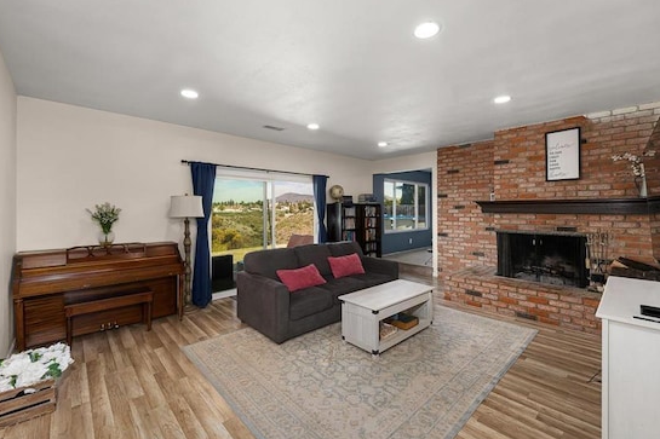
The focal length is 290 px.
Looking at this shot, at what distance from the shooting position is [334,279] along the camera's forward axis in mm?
3968

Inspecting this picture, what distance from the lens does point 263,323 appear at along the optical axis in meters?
3.20

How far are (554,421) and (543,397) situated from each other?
0.25 m

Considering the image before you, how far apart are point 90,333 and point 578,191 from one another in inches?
232

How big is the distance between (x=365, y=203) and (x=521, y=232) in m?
3.08

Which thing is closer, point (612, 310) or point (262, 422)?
point (612, 310)

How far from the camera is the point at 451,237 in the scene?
545cm

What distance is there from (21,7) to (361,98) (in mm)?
2546

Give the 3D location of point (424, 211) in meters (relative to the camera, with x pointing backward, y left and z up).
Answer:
(-9.25, -2.98, 0.29)

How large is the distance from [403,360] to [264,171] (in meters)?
3.63

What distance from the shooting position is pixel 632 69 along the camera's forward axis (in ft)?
7.75

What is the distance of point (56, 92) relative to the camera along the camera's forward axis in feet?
9.70

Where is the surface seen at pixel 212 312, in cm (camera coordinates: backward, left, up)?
(-399, 155, -122)

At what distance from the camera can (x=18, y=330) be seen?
2.69 metres

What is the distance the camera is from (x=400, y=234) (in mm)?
8379

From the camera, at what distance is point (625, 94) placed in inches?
114

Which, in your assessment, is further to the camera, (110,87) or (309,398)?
(110,87)

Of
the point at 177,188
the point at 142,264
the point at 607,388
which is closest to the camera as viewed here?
the point at 607,388

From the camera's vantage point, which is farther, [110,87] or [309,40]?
[110,87]

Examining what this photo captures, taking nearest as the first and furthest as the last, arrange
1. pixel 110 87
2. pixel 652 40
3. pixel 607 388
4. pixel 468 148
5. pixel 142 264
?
1. pixel 607 388
2. pixel 652 40
3. pixel 110 87
4. pixel 142 264
5. pixel 468 148

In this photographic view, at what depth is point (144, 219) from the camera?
387 cm

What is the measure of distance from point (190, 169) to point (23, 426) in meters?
3.04

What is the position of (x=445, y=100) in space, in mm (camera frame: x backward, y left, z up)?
(-3097, -1242, 1286)
